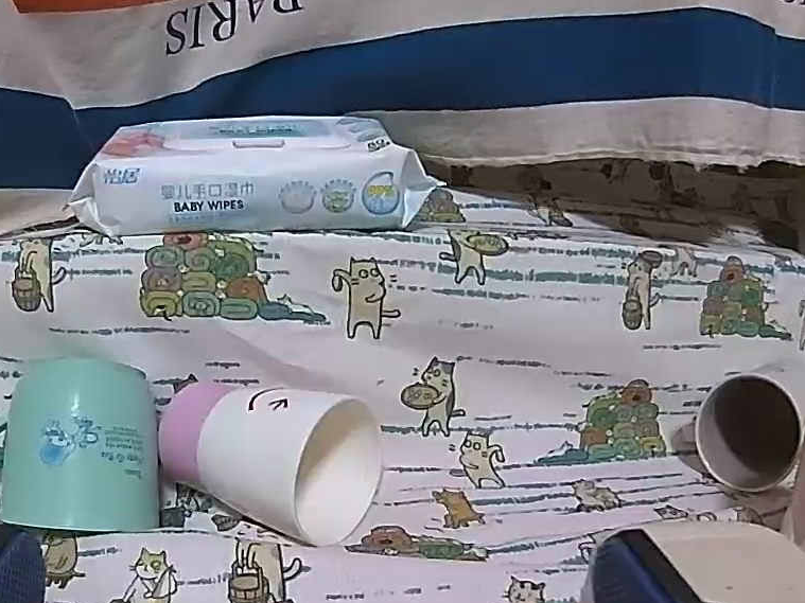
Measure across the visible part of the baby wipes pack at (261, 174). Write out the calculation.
Actual size ≈ 20.6 cm
Edge pixels: (80, 180), (423, 170)
Size in pixels = √((423 − 80)² + (180 − 170)²) = 343 px
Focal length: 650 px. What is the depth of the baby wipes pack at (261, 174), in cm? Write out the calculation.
Distance = focal length × actual size ÷ size in pixels = 650 × 20.6 ÷ 343 = 39.0 cm
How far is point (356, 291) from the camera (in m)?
0.396
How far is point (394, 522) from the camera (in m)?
0.354
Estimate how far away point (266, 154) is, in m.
0.371
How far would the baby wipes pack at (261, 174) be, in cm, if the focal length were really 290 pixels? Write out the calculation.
Distance = focal length × actual size ÷ size in pixels = 290 × 20.6 ÷ 343 = 17.4 cm
